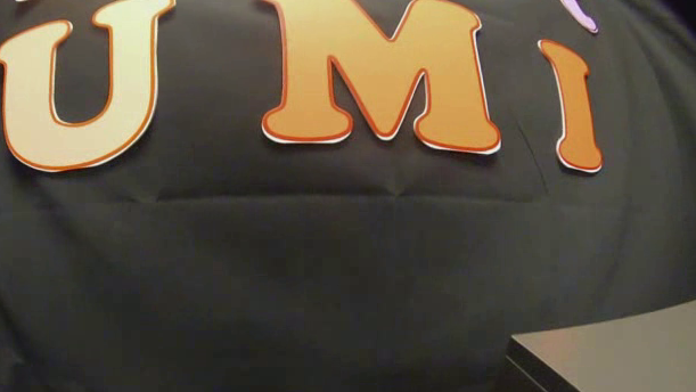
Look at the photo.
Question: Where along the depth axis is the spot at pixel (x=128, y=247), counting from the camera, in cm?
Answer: Roughly 42.0 centimetres

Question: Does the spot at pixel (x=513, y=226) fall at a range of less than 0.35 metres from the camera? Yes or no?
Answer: No

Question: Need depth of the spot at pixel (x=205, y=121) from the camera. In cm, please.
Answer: Roughly 43.2 centimetres

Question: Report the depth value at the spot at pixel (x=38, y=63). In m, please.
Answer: Roughly 0.369 metres

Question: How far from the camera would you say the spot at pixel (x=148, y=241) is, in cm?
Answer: Roughly 42.6 centimetres

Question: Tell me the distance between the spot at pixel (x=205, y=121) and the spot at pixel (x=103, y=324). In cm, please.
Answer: Roughly 37.2 centimetres

